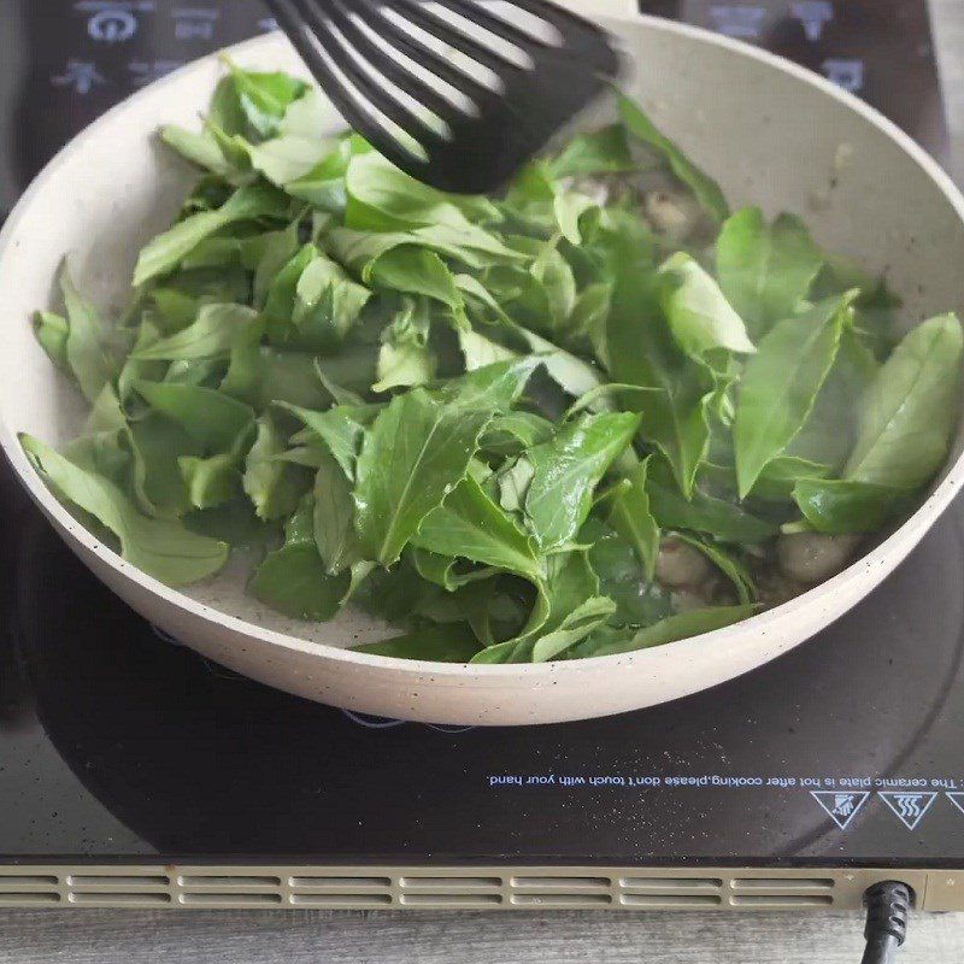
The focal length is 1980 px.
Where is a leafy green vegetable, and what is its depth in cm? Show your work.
Pixel: (660, 372)
Edge pixels: (622, 278), (692, 491)
Apparent size = sqrt((692 - 622)^2 + (491 - 278)^2) = 224 px
Actual size ≈ 6.5 cm
Distance from the camera = focal length * actual size / apparent size = 1980 * 6.5 / 224 = 57.5 cm
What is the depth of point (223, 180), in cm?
62.9
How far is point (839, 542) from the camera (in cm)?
56.4
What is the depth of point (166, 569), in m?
0.566
